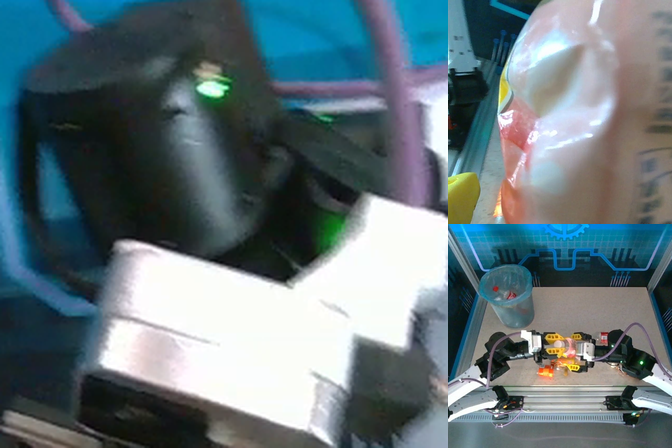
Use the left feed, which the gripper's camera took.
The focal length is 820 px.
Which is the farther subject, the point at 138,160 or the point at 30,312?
the point at 30,312

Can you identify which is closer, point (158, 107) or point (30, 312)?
point (158, 107)

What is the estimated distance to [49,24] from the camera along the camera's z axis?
0.67m

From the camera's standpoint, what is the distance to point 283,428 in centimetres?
14.4

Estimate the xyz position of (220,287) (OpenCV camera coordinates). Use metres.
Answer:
(-0.001, 0.012, 0.150)

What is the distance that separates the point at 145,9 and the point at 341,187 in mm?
80

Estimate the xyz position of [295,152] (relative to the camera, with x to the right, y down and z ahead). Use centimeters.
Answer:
(2.1, -2.2, 25.9)

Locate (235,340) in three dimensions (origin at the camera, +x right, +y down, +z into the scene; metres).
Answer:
(0.002, 0.020, 0.146)

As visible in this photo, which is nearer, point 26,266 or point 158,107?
point 158,107

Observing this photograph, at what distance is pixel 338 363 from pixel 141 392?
3.5 centimetres

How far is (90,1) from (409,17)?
0.837ft

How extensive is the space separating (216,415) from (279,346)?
17mm

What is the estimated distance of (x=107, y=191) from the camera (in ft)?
0.71

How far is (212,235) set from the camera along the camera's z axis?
22.4cm

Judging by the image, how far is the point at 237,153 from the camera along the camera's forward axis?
22.5 centimetres

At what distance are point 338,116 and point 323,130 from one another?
0.134 feet

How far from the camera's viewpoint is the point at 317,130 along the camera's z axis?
0.885 feet

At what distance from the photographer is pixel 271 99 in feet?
0.84

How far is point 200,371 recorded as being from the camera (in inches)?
5.66

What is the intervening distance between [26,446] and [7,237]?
1.828 ft

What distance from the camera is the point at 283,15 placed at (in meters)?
0.68
